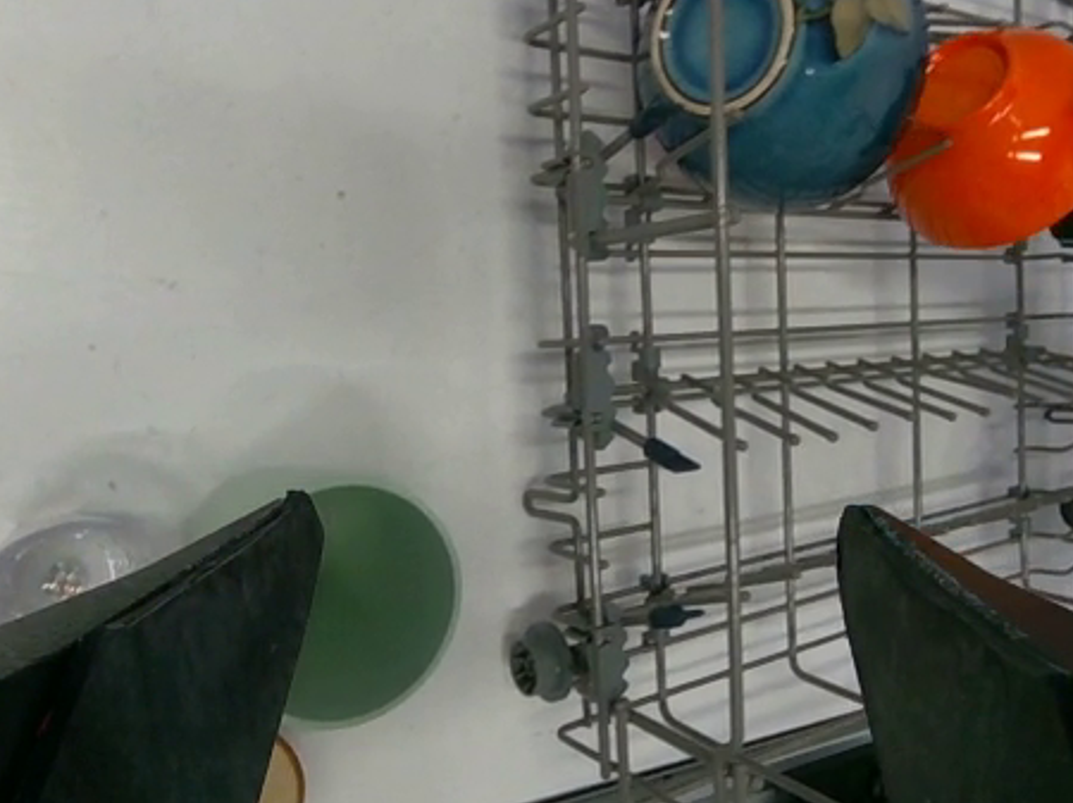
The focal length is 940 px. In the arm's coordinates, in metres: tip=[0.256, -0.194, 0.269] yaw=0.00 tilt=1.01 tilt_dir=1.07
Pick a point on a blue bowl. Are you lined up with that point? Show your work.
Blue bowl: pixel (823, 22)
Spot straight below the gripper: (194, 430)
Error right in the picture ≈ 0.183 m
Error up in the picture ≈ 0.151 m
Picture right, in the arm's axes = (cos(yaw), sin(yaw)) = (cos(0.00), sin(0.00)) = (1.000, 0.000)
Picture up, in the arm's axes = (-sin(yaw), cos(yaw)) = (0.000, 1.000)
Move = error right × picture right + error up × picture up = 0.183 × (1.000, 0.000) + 0.151 × (0.000, 1.000) = (0.183, 0.151) m
New position = tip + move = (0.256, -0.194) + (0.183, 0.151) = (0.439, -0.043) m
Distance to move = √(0.183² + 0.151²) = 0.237 m
Lined up (within 0.02 m)? 0.237 ≥ 0.02, so no
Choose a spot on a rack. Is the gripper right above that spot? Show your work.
Rack: pixel (819, 356)
Spot straight below the gripper: (194, 430)
Error right in the picture ≈ 0.331 m
Error up in the picture ≈ 0.033 m
Picture right, in the arm's axes = (cos(yaw), sin(yaw)) = (cos(0.00), sin(0.00)) = (1.000, 0.000)
Picture up, in the arm's axes = (-sin(yaw), cos(yaw)) = (0.000, 1.000)
Move = error right × picture right + error up × picture up = 0.331 × (1.000, 0.000) + 0.033 × (0.000, 1.000) = (0.331, 0.033) m
New position = tip + move = (0.256, -0.194) + (0.331, 0.033) = (0.587, -0.161) m
Distance to move = √(0.331² + 0.033²) = 0.333 m
Lined up (within 0.02 m)? 0.333 ≥ 0.02, so no
